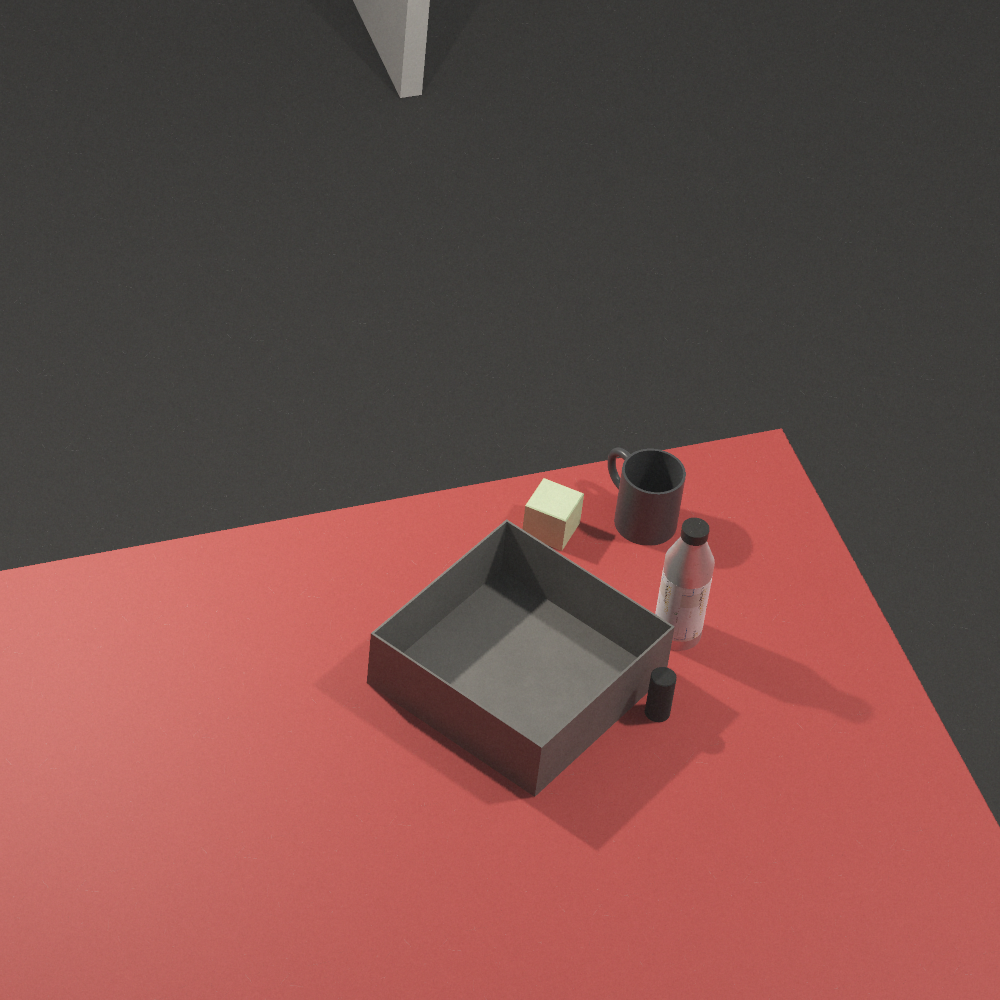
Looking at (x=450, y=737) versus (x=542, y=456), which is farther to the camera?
(x=542, y=456)

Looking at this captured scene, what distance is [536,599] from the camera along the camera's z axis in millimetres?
3748

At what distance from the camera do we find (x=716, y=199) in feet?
17.741

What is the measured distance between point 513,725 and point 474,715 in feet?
0.278

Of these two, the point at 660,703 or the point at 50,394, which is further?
the point at 50,394

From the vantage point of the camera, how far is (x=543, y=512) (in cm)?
377.8

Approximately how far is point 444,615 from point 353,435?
1.278m

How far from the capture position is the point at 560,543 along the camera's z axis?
12.461ft

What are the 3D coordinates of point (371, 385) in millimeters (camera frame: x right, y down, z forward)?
(-192, -171, 5040)

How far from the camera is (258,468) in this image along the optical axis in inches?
192.86

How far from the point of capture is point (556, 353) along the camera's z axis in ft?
16.807

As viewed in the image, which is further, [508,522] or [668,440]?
[668,440]

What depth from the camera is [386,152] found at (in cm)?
542.1

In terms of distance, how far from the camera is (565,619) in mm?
3730

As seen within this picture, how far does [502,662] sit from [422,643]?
90 millimetres

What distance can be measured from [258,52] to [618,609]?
2150mm

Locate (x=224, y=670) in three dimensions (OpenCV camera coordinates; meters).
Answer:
(-0.298, 0.184, 3.640)
